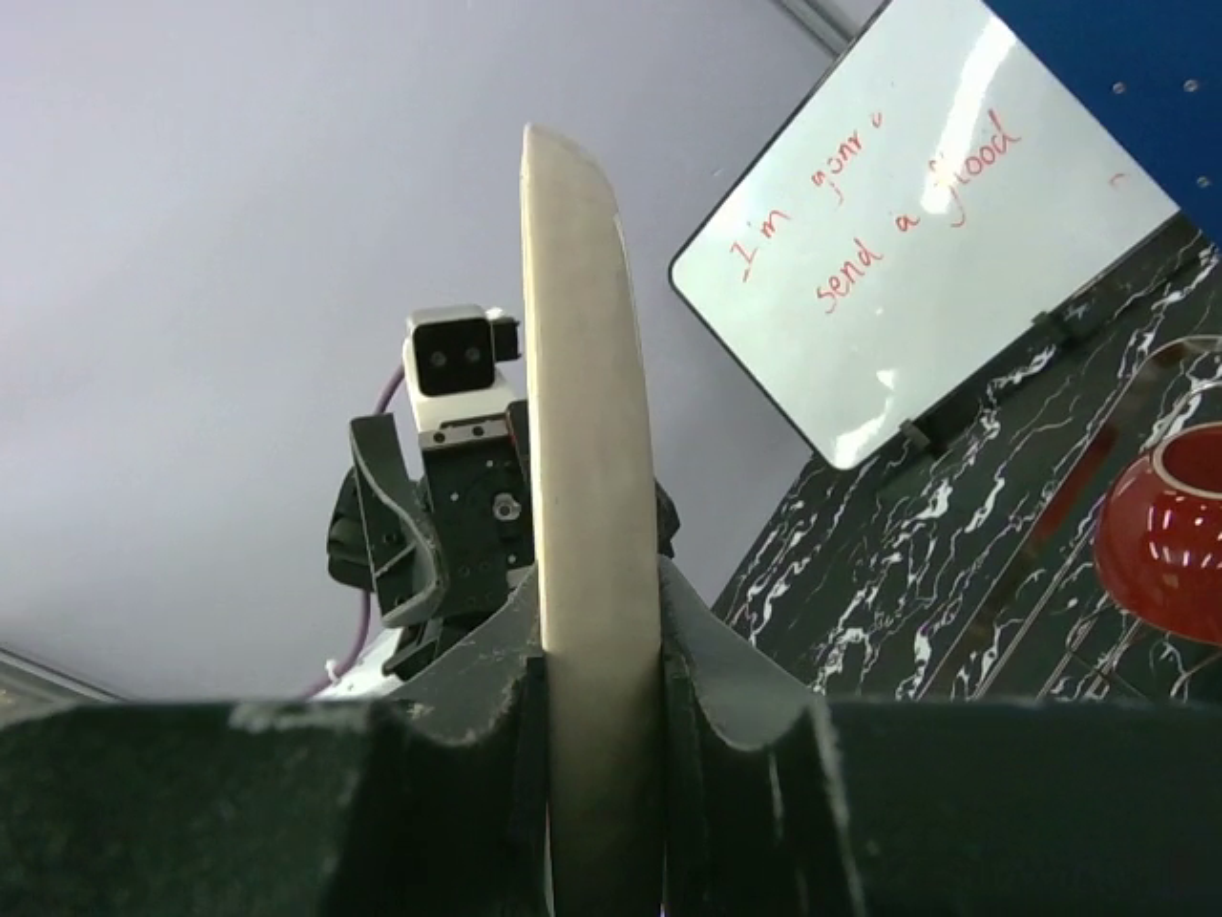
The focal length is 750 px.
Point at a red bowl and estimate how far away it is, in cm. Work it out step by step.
Position in the image: (1159, 520)
Opposite edges: (1158, 446), (1158, 627)
Apparent size = 627 − 446 = 181 px
Actual size ≈ 8.7 cm
Depth = focal length × actual size / apparent size = 750 × 8.7 / 181 = 36.0 cm
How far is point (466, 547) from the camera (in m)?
0.356
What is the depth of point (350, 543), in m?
0.422
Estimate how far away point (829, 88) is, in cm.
67.5
